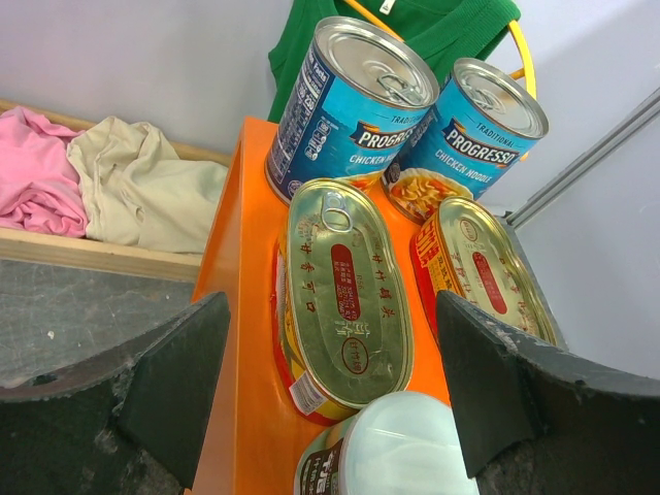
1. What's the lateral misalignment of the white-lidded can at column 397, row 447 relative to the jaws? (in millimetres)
26 millimeters right
